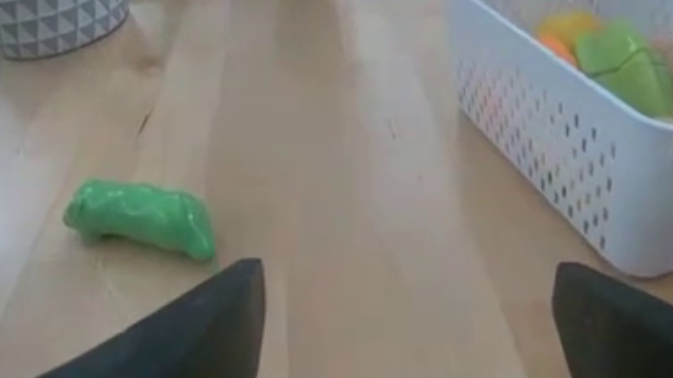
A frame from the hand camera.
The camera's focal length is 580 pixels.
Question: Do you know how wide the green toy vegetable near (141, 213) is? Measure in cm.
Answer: Around 2.9 cm

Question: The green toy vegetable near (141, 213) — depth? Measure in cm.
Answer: Around 28.8 cm

